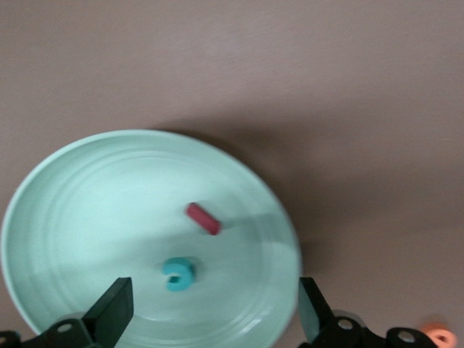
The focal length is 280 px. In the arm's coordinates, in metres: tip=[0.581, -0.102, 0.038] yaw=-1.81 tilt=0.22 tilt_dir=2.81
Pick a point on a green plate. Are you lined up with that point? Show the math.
Green plate: pixel (96, 217)
Spot straight below the gripper: (220, 249)
Error right in the picture: about -0.086 m
Error up in the picture: about 0.025 m
Picture right, in the arm's axes = (cos(yaw), sin(yaw)) = (cos(-1.81), sin(-1.81)) = (-0.237, -0.972)
Picture up, in the arm's axes = (-sin(yaw), cos(yaw)) = (0.972, -0.237)
Move = error right * picture right + error up * picture up = -0.086 * (-0.237, -0.972) + 0.025 * (0.972, -0.237) = (0.045, 0.078) m
New position = tip + move = (0.581, -0.102) + (0.045, 0.078) = (0.626, -0.024) m
Distance to move = sqrt(0.045^2 + 0.078^2) = 0.090 m
Lined up (within 0.02 m)? 0.090 >= 0.02, so no
